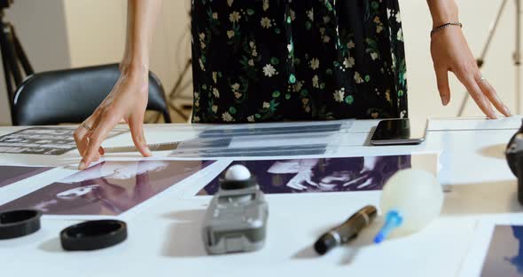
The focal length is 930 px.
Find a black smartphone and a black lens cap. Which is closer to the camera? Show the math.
Black smartphone: at (399, 132), depth ≈ 146.1 cm
Black lens cap: at (93, 235), depth ≈ 100.7 cm
Comparison: 100.7 < 146.1
Closer to the camera: black lens cap
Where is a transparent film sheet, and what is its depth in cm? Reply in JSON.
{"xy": [255, 151], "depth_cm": 142.1}
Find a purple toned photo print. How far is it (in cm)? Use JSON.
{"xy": [320, 173], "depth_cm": 122.7}
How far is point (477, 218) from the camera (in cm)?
100.4
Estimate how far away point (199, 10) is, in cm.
178.0
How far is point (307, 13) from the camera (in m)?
1.697
